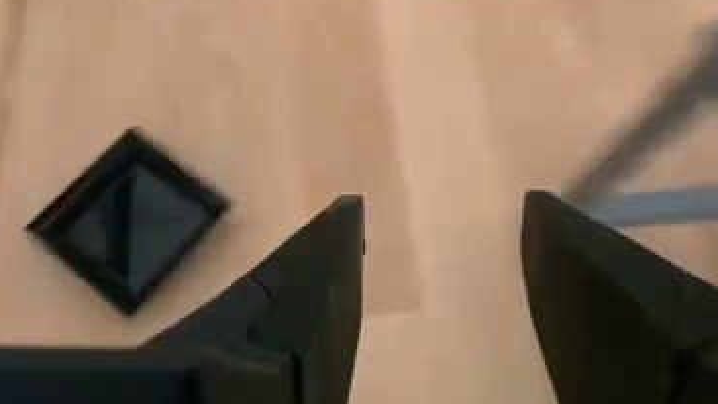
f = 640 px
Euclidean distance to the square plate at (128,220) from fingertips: 21 centimetres
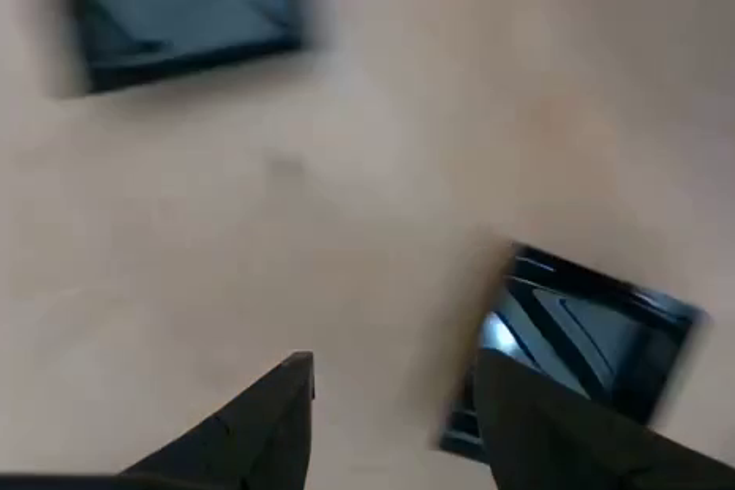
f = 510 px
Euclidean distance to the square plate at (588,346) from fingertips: 8 centimetres
